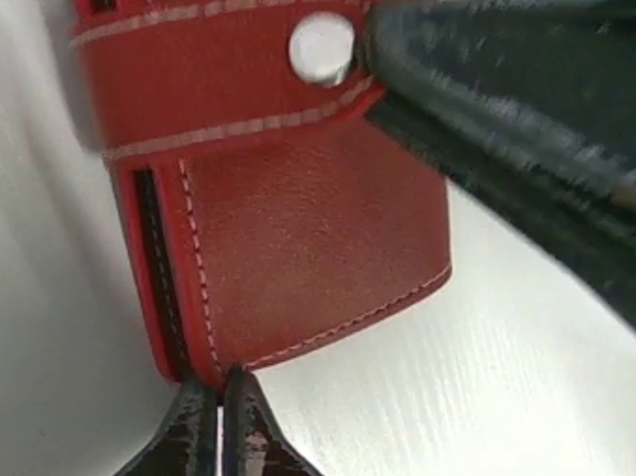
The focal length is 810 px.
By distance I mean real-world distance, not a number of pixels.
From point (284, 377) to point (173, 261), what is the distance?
0.051 meters

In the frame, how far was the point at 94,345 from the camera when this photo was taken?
13.2 cm

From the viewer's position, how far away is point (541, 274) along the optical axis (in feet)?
0.826

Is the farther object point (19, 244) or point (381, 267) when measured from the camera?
point (381, 267)

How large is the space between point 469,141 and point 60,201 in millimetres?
64

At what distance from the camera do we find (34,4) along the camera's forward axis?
0.396 ft

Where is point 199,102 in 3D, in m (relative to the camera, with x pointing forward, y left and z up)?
(0.111, 0.016, 0.018)

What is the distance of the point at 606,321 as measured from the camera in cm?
29.0

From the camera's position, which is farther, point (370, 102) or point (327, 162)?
point (327, 162)

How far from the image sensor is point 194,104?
0.111m

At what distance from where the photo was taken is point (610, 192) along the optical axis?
9.4 cm

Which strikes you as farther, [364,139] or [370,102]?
[364,139]

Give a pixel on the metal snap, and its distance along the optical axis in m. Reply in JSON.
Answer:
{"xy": [321, 47], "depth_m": 0.110}

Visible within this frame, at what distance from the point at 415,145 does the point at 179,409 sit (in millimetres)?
52

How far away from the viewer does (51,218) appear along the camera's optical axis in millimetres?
124

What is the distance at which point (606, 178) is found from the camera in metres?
0.093

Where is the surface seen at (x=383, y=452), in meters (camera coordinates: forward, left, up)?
(0.196, -0.015, -0.052)
